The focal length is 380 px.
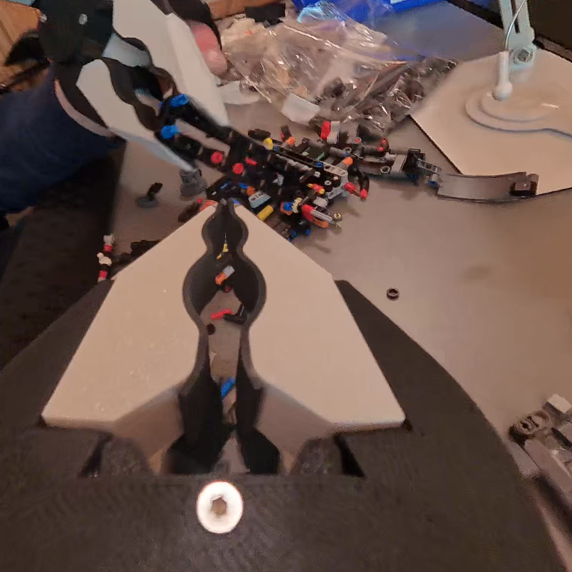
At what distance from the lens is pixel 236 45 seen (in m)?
0.497

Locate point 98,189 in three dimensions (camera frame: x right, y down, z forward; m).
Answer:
(-0.204, -0.105, 0.376)

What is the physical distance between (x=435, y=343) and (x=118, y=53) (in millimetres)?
268

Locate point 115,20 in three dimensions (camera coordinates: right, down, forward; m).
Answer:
(-0.096, -0.150, 0.186)

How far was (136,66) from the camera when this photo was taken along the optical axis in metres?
0.222

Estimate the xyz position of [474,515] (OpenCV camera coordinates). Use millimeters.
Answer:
(25, 31, 61)

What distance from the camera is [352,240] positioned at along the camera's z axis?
316mm

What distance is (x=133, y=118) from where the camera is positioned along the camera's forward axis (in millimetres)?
191

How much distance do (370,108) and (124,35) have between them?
0.881 feet

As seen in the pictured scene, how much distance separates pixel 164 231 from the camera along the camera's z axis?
1.157 feet

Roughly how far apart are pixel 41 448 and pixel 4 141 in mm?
435

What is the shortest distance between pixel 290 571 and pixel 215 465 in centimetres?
19.3

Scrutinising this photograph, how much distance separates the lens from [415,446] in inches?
2.68

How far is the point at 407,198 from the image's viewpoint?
33.6cm

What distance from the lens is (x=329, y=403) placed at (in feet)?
0.234

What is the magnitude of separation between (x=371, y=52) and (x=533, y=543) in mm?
501

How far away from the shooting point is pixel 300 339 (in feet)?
0.269
